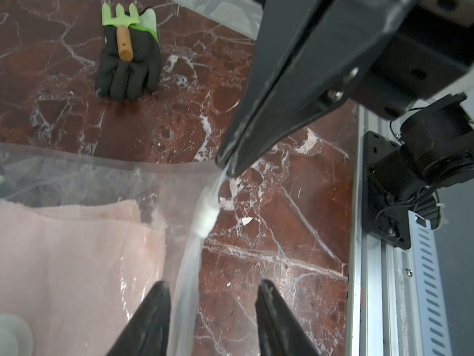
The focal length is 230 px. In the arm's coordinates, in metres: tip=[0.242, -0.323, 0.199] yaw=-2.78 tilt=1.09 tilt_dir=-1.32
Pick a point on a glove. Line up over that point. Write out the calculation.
Glove: pixel (123, 78)
Spot straight below the gripper: (176, 317)
Offset right in the picture ~ -0.115 m
Offset up in the picture ~ 0.300 m
Picture right, in the arm's axes = (cos(yaw), sin(yaw)) = (cos(-2.78), sin(-2.78)) = (-0.935, -0.354)
Picture up, in the arm's axes = (-sin(yaw), cos(yaw)) = (0.354, -0.935)
Move = offset right * picture right + offset up * picture up = -0.115 * (-0.935, -0.354) + 0.300 * (0.354, -0.935) = (0.214, -0.240) m
New position = tip + move = (0.242, -0.323) + (0.214, -0.240) = (0.456, -0.563) m
Distance to move = sqrt(0.214**2 + (-0.240)**2) = 0.322 m
Lined up before moving (within 0.02 m)? 0.322 >= 0.02, so no
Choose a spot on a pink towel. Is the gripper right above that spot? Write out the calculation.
Pink towel: pixel (57, 268)
Spot straight below the gripper: (176, 317)
Offset right in the picture ~ -0.115 m
Offset up in the picture ~ 0.032 m
Picture right, in the arm's axes = (cos(yaw), sin(yaw)) = (cos(-2.78), sin(-2.78)) = (-0.935, -0.354)
Picture up, in the arm's axes = (-sin(yaw), cos(yaw)) = (0.354, -0.935)
Move = offset right * picture right + offset up * picture up = -0.115 * (-0.935, -0.354) + 0.032 * (0.354, -0.935) = (0.119, 0.011) m
New position = tip + move = (0.242, -0.323) + (0.119, 0.011) = (0.361, -0.312) m
Distance to move = sqrt(0.119**2 + 0.011**2) = 0.120 m
Lined up (within 0.02 m)? 0.120 >= 0.02, so no
